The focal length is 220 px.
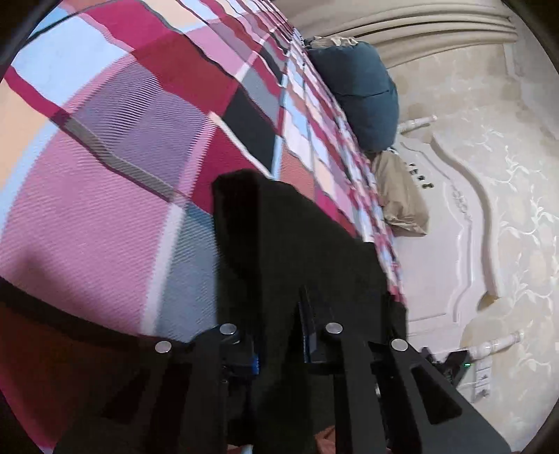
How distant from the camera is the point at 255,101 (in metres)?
0.17

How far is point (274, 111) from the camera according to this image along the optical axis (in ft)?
0.64

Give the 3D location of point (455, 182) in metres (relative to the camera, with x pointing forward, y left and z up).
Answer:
(0.897, -0.995, 0.290)

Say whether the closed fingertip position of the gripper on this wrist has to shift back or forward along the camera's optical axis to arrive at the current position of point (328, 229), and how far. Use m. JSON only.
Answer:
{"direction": "forward", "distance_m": 0.052}

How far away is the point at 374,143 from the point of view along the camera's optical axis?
2.634ft

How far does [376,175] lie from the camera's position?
34.33 inches

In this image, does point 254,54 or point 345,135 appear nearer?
point 254,54

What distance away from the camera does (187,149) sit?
0.312 feet

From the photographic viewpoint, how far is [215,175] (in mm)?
109

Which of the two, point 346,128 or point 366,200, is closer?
point 366,200

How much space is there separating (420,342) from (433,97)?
169.0cm

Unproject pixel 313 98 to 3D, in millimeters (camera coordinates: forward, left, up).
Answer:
(401, -73, 298)

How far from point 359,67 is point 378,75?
10.5 centimetres

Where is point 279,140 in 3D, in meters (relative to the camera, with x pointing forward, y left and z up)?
(0.188, 0.001, 0.088)

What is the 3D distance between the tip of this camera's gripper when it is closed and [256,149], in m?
0.10

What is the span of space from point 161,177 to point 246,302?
0.07m

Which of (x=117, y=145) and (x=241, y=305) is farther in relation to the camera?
(x=241, y=305)

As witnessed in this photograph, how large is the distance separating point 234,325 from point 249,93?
18.3 cm

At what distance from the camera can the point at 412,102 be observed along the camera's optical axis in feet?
3.92

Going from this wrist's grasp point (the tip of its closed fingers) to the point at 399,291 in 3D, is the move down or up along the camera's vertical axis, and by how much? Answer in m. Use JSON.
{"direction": "down", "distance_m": 0.195}

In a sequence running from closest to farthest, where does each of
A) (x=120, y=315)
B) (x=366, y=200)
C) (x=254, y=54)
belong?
(x=120, y=315) → (x=254, y=54) → (x=366, y=200)

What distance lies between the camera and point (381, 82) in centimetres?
61.4

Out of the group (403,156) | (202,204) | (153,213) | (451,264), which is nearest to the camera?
(153,213)

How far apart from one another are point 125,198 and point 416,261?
3.662 ft

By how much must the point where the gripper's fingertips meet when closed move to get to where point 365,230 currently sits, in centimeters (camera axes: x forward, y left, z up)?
(31.3, -18.6, 4.1)

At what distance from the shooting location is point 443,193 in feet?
3.04

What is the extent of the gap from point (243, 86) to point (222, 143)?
85 mm
